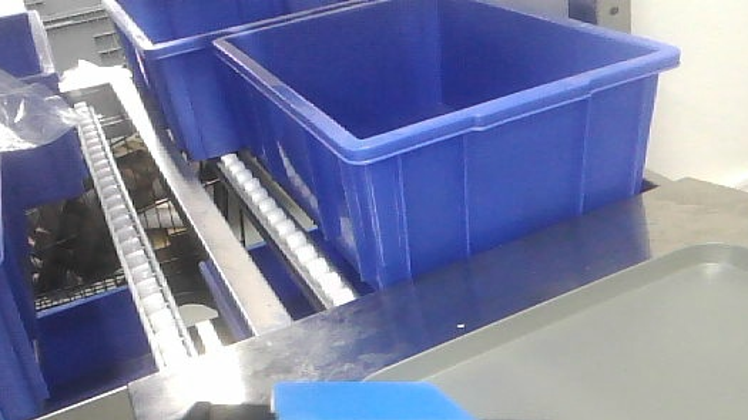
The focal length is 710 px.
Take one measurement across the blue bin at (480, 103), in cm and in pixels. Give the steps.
Actual size ≈ 46.9 cm
Endpoints: (269, 170), (668, 45)
Size in the image = √((668 - 269)² + (170 - 45)²) = 418 px
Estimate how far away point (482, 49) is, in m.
0.923
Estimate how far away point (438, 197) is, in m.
0.635
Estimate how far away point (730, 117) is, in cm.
101.5
